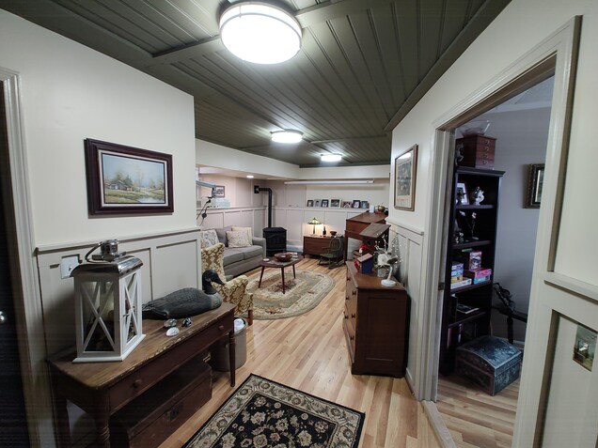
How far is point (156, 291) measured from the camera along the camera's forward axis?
1835 mm

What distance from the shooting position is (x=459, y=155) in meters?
2.01

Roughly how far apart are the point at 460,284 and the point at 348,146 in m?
2.64

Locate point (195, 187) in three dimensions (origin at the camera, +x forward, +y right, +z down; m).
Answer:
(2.16, -0.94, -0.33)

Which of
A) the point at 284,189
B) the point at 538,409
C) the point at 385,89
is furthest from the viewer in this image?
the point at 284,189

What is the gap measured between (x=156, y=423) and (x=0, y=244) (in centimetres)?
130

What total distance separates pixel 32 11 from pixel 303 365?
291 cm

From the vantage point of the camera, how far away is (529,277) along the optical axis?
8.35 feet

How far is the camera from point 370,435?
1614 millimetres

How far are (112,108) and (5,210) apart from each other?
79cm

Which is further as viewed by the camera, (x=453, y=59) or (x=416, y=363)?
(x=416, y=363)

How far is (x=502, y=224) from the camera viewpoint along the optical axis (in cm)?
256

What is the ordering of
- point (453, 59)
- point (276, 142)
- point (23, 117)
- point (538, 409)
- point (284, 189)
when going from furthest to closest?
point (284, 189), point (276, 142), point (453, 59), point (23, 117), point (538, 409)

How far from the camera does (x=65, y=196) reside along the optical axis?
1347 mm

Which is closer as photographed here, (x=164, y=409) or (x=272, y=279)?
(x=164, y=409)

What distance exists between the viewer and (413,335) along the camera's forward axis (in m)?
2.02

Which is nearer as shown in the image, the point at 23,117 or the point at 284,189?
the point at 23,117

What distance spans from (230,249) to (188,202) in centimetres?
304

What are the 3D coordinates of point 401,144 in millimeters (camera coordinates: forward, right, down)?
(2564, 1097, -854)

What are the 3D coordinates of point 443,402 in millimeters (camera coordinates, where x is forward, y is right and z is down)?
(1897, 1140, 1410)

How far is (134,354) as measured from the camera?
1.31 m

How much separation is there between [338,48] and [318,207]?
554 cm

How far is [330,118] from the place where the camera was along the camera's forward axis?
8.60 ft
